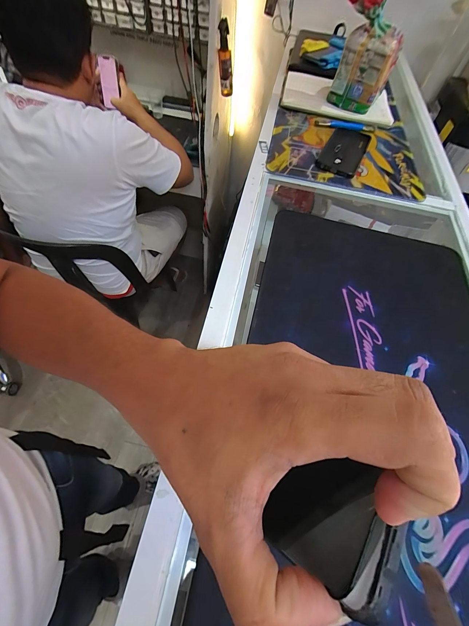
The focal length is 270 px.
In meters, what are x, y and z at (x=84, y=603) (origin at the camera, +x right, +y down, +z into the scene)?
(-0.306, 0.592, 0.549)

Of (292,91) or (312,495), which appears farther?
(292,91)

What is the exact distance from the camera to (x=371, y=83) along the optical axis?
0.557 m

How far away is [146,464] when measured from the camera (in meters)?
1.139

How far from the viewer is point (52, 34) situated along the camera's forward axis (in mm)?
564

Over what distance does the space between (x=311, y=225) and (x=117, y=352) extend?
36.0 centimetres

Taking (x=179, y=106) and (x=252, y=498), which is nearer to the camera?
(x=252, y=498)

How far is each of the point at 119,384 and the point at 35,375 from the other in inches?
57.00

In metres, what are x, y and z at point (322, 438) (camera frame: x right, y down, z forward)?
(0.032, 0.045, 0.096)

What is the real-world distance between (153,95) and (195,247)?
80.4 centimetres

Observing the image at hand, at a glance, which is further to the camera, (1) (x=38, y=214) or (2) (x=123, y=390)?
(1) (x=38, y=214)

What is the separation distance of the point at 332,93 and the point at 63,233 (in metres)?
0.760

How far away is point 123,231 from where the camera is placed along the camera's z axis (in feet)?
2.770

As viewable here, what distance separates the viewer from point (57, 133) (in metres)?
0.600

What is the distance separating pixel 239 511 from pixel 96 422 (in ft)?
4.407

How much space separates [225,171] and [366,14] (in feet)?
2.823

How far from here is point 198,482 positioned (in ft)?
0.384

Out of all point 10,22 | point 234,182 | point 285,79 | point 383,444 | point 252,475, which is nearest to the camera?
point 383,444

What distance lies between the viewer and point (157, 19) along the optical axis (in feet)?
2.724

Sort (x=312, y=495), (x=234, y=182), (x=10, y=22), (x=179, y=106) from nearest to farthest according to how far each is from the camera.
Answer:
(x=312, y=495) → (x=10, y=22) → (x=179, y=106) → (x=234, y=182)

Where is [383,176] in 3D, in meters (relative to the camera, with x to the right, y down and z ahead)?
(0.281, -0.258, 0.510)

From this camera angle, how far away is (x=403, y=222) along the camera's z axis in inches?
27.68

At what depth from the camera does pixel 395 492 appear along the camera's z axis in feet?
0.315
